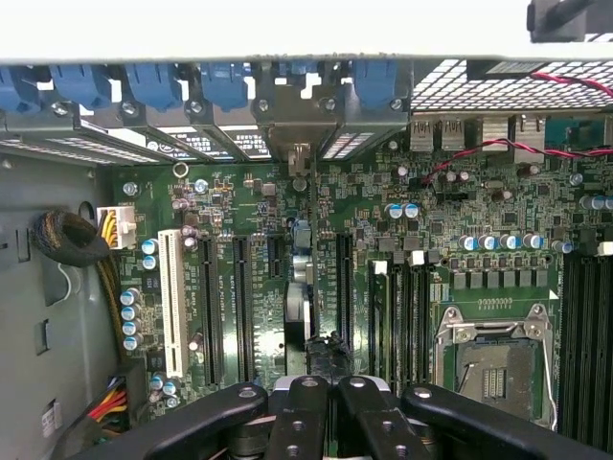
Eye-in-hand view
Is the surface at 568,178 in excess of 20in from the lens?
No.

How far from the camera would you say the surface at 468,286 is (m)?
I'd estimate 0.233m.

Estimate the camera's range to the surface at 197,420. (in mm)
The camera is 82mm from the surface at 197,420.

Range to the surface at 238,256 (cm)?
Maybe 22.5cm.

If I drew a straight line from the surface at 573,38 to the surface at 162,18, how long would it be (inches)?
Close to 3.3in.

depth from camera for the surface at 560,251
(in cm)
23.4cm from the camera.

